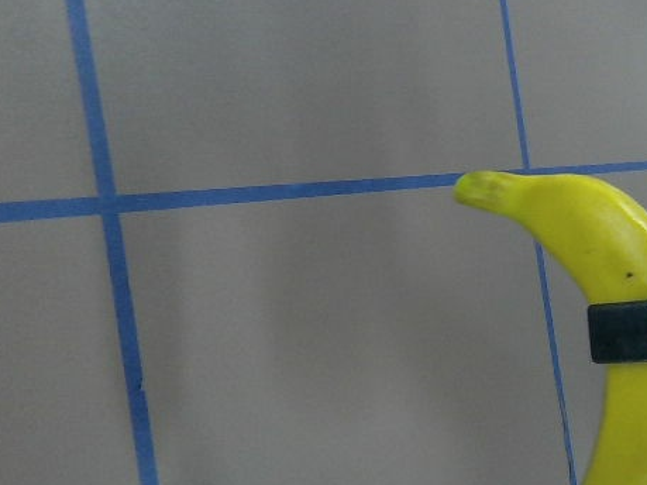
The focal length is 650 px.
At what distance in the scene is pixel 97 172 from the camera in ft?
1.22

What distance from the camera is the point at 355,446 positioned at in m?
0.46

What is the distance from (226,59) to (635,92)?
545mm

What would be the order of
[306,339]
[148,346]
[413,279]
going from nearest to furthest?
1. [148,346]
2. [306,339]
3. [413,279]

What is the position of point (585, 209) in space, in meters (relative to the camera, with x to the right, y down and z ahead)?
(0.105, -0.013, 0.254)

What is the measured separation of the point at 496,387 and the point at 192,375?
0.28 meters

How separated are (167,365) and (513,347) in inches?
12.63

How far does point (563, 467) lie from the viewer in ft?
1.96

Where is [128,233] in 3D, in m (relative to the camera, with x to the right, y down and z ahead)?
(-0.109, -0.005, 0.379)

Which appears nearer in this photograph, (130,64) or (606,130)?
(130,64)

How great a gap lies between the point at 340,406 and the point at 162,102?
0.23 meters

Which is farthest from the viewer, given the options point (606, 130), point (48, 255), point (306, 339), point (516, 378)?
point (606, 130)

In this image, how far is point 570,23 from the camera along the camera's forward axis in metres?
0.68

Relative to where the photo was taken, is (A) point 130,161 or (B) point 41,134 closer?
(B) point 41,134

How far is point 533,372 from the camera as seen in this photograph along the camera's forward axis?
0.58 metres

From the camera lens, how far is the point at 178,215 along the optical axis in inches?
15.67

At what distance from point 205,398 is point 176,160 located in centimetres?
14.3

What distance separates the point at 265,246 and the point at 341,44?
0.552 ft

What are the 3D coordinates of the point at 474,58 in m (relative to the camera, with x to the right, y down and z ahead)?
(0.135, -0.165, 0.582)

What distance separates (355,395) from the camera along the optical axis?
1.514 feet

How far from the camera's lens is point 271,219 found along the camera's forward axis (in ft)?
1.43

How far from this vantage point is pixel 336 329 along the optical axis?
1.500ft
